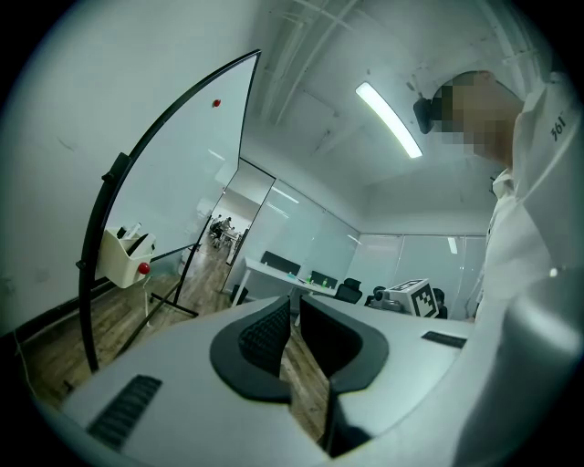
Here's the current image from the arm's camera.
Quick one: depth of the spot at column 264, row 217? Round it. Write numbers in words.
Eight feet.

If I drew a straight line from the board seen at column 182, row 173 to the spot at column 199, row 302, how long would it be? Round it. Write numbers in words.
Six feet.

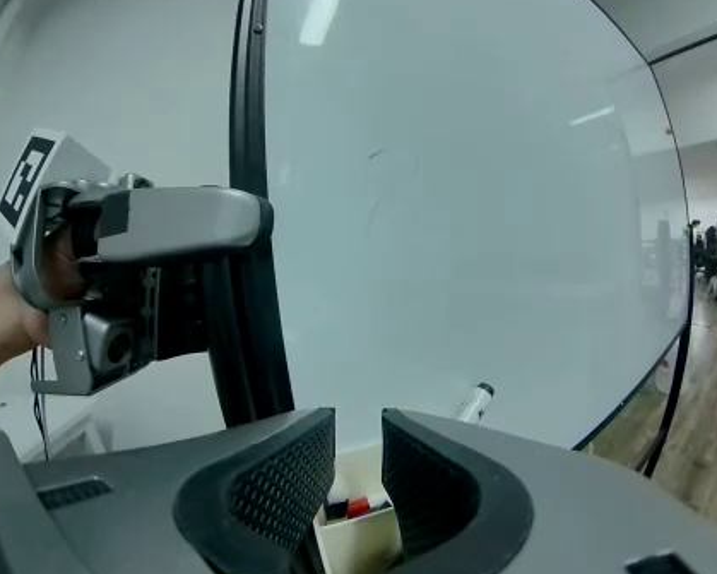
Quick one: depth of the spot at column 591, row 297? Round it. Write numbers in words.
Three feet.

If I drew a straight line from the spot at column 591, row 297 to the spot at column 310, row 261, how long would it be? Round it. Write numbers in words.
Four feet.

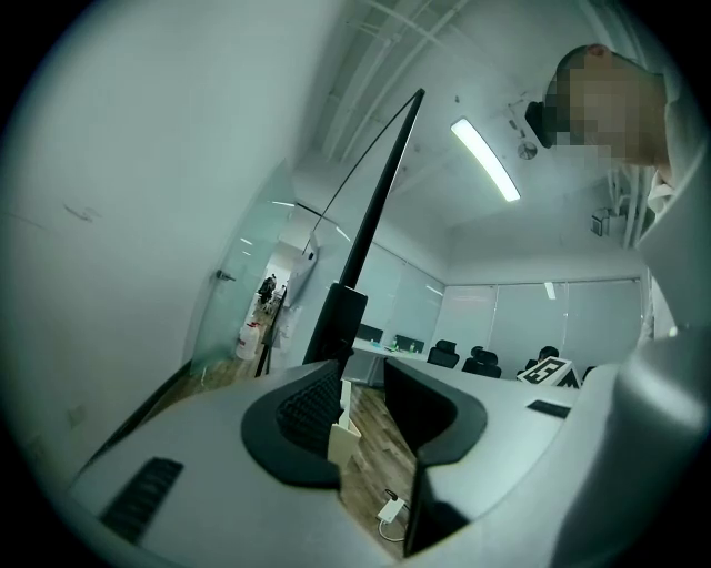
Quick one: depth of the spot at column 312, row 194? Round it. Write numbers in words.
Eight feet.

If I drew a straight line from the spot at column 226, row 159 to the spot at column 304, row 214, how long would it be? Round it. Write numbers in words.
Five feet.

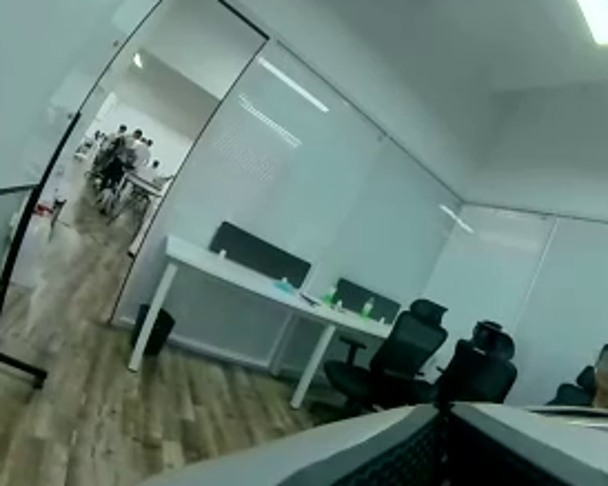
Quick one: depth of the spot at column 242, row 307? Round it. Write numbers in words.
Nine feet.

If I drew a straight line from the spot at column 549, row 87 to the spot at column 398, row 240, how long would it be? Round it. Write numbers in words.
Eight feet.

